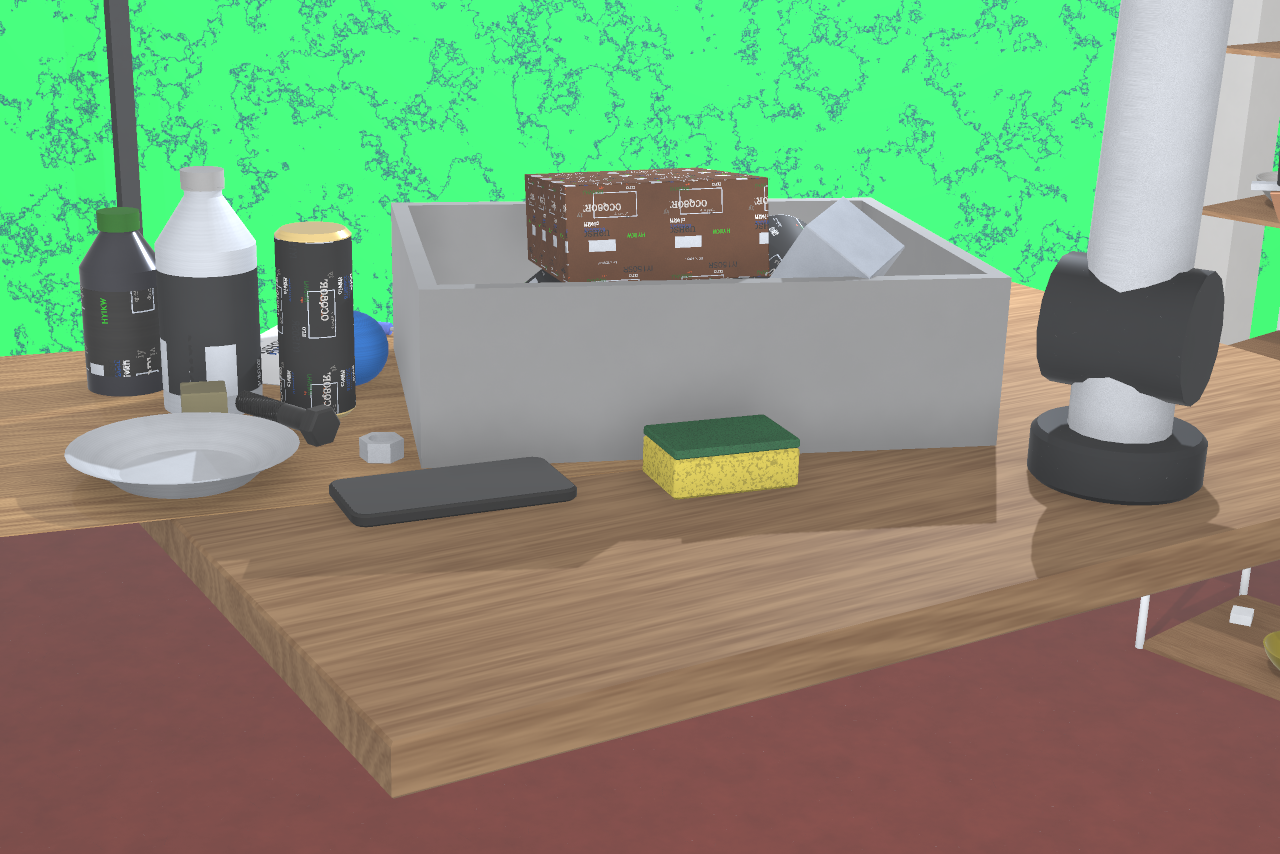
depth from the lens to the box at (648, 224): 116.0 cm
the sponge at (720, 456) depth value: 109.5 cm
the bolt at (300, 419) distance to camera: 117.8 cm
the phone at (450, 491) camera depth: 107.2 cm
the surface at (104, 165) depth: 356.3 cm
